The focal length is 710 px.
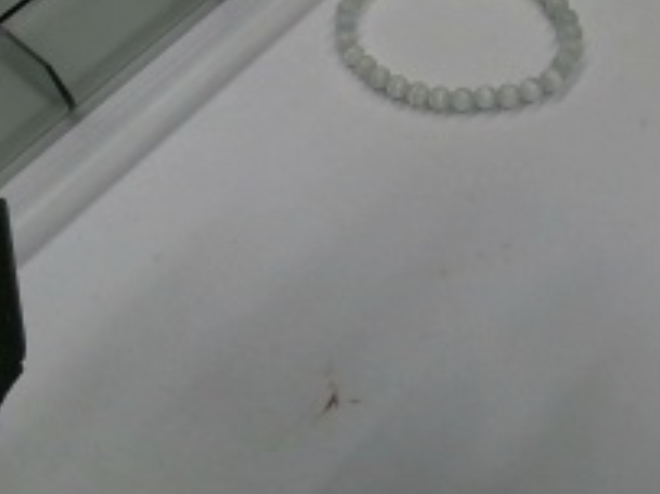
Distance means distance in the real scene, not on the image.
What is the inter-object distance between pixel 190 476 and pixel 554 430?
7.5cm

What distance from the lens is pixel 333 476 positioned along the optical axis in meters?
0.145

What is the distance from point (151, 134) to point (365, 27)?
68mm

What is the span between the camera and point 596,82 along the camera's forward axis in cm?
18.2

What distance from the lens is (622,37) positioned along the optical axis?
0.617 ft

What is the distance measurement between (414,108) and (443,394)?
0.076 meters

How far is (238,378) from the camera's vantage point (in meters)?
0.157

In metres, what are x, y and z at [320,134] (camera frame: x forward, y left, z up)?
(0.184, 0.003, 0.030)

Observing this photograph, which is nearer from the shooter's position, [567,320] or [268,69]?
[567,320]

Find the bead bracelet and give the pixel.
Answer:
(460, 27)

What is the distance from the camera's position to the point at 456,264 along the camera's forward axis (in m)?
0.164

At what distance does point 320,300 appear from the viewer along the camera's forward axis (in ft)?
0.535

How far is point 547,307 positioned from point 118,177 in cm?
11.2

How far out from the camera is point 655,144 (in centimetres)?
17.2

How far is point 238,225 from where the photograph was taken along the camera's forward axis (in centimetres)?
17.5

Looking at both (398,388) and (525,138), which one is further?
(525,138)

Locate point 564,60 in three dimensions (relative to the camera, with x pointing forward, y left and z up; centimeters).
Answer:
(18.4, -6.1, 4.9)

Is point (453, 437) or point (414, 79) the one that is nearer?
point (453, 437)
